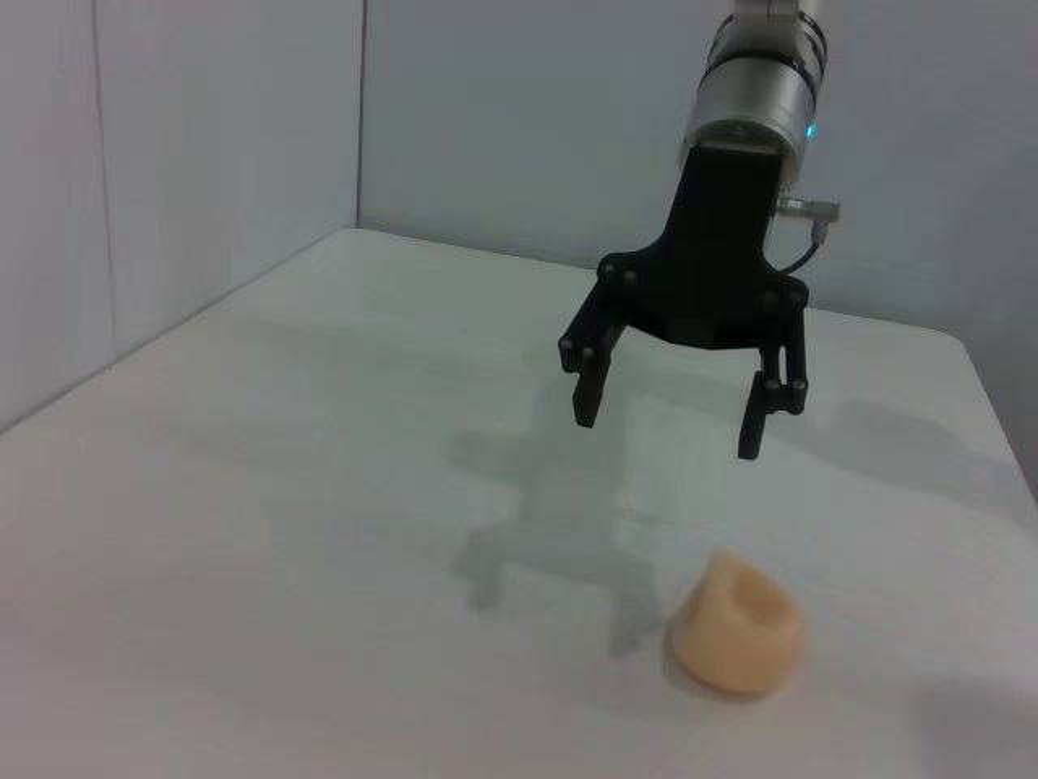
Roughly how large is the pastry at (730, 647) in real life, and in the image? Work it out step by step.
True size ~ 5.4 cm
Edge pixels: (707, 685), (772, 581)
Size in the image = sqrt((772 - 707)**2 + (685 - 581)**2) = 123 px
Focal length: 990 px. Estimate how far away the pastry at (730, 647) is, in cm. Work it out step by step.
Distance = focal length * true size / size in the image = 990 * 5.4 / 123 = 43.5 cm
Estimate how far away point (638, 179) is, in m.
0.905
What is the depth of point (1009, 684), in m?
0.470
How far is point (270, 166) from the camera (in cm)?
78.2
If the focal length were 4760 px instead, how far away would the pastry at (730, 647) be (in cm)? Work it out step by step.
Distance = focal length * true size / size in the image = 4760 * 5.4 / 123 = 209.0 cm
